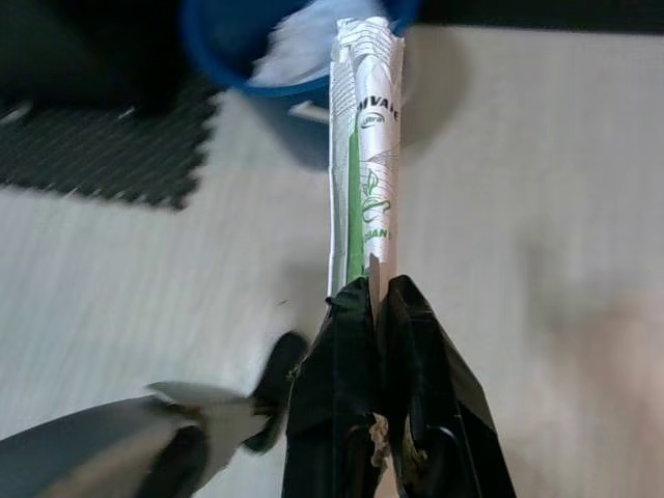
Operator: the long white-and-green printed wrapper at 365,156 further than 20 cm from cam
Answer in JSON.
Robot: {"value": false}
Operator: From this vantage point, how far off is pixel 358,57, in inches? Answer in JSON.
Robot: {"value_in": 5.6}
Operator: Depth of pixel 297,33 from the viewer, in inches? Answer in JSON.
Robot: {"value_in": 26.6}
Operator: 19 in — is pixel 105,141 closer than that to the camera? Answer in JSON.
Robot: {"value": false}
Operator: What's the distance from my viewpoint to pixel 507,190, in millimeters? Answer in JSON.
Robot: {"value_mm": 681}
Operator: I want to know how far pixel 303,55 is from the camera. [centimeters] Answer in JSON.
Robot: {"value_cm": 65.9}
